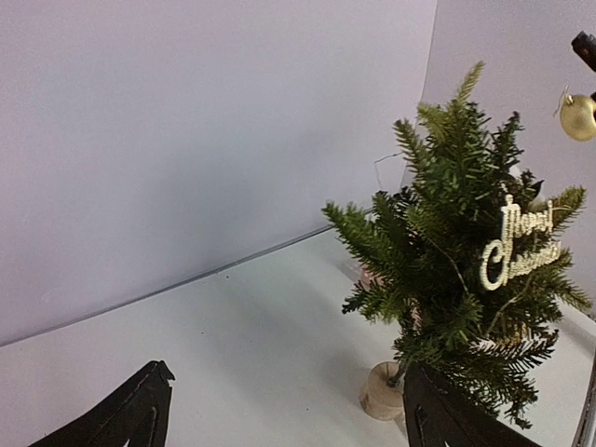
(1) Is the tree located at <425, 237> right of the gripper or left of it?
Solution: right
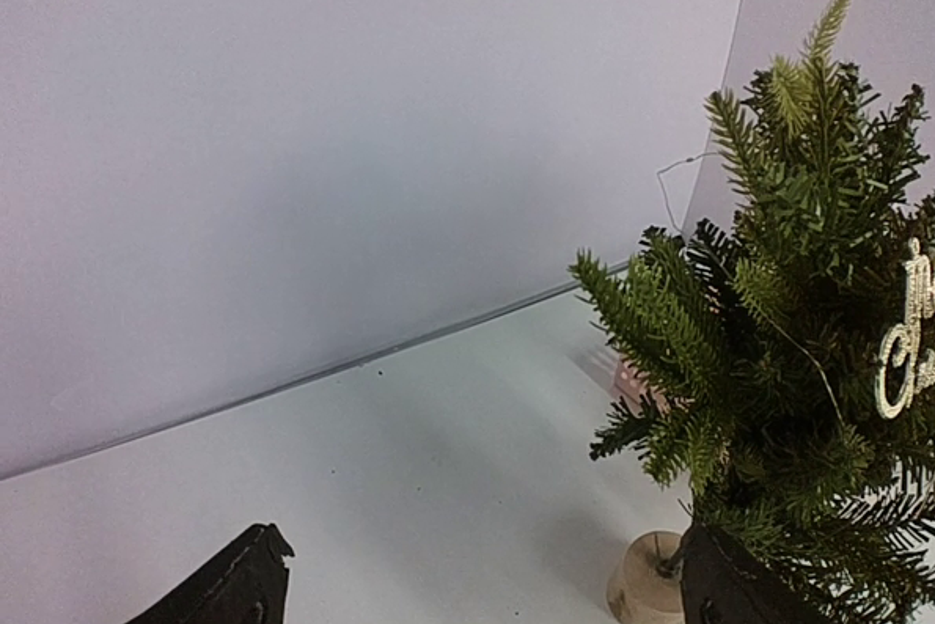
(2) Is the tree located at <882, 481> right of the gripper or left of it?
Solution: right
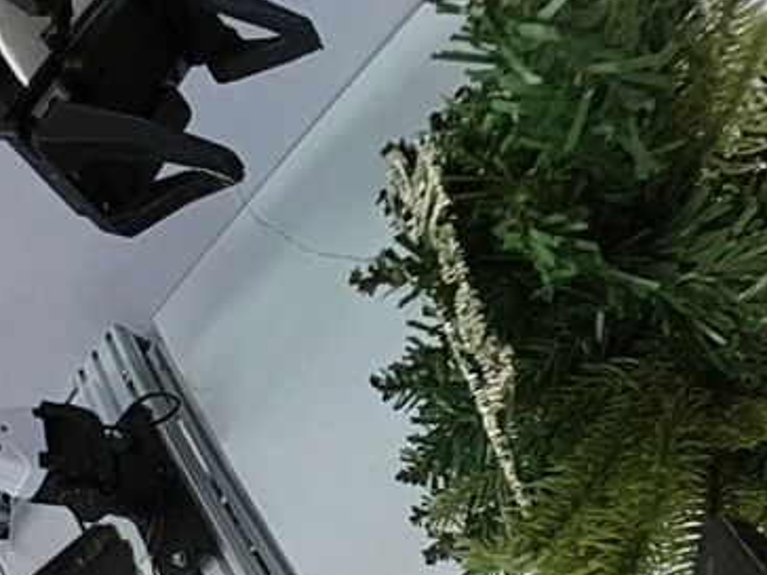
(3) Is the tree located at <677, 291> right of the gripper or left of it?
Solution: right
